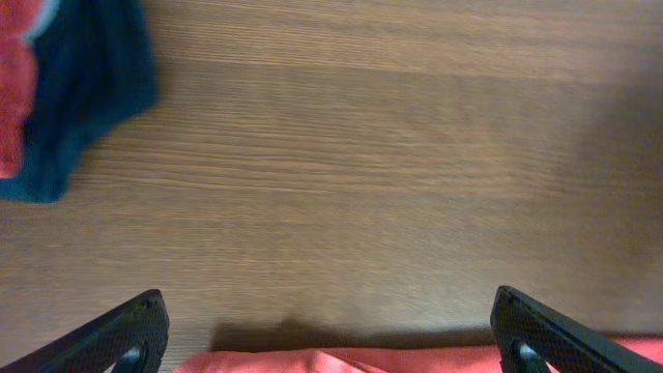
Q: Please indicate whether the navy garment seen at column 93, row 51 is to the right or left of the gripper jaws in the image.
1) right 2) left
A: 2) left
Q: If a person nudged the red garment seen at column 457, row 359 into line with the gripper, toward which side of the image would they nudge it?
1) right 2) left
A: 2) left
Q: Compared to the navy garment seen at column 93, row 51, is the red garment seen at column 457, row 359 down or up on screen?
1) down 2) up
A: 1) down
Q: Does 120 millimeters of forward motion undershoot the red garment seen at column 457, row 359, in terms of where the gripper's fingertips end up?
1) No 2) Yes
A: 1) No
